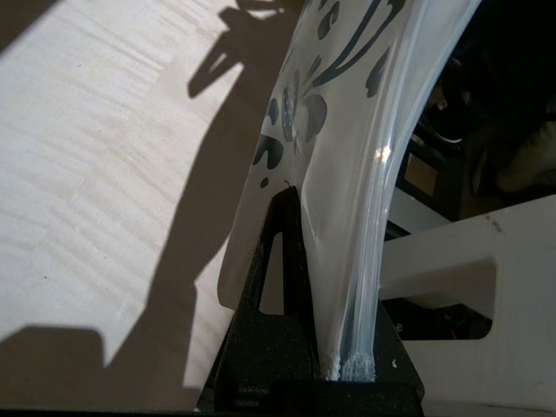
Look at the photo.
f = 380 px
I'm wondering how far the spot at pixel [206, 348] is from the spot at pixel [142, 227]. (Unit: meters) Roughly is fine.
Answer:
0.09 meters
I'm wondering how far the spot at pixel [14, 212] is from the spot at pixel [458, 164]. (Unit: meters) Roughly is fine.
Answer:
0.57 meters
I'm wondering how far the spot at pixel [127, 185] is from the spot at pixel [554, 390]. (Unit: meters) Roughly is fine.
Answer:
0.27 meters
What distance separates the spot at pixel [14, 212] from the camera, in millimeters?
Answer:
199 millimeters
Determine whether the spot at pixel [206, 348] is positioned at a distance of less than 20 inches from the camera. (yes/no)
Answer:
yes
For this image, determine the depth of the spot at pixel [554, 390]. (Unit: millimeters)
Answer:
201 millimeters
